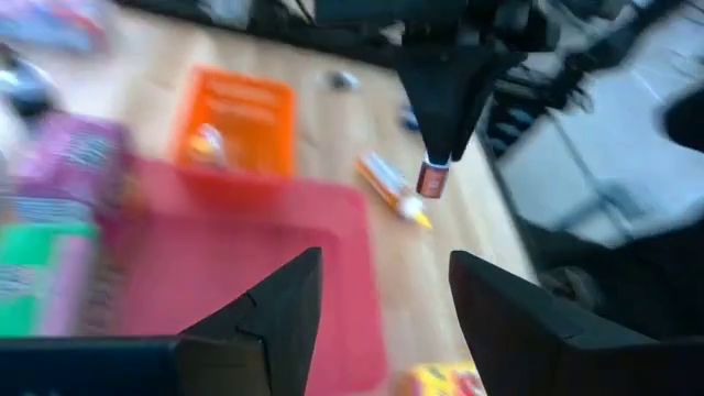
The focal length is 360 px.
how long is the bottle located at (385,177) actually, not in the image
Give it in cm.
11.8 cm

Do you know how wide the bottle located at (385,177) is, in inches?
1.2 in

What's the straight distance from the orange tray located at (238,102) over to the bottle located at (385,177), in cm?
20.1 cm

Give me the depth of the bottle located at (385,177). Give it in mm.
429 mm

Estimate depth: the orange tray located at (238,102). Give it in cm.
43.3 cm

